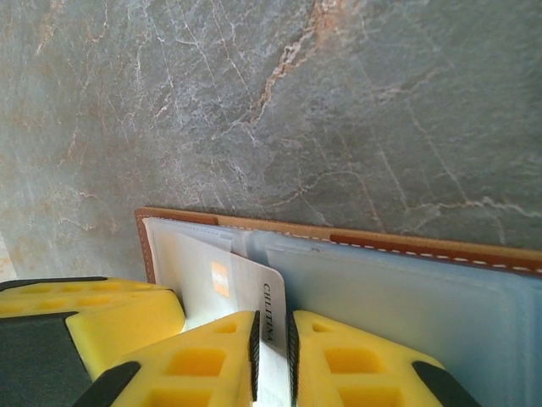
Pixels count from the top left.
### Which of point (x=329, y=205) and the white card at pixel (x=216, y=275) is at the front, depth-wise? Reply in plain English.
That would be point (x=329, y=205).

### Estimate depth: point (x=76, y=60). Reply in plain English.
14.9 cm.

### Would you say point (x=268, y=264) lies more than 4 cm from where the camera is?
Yes

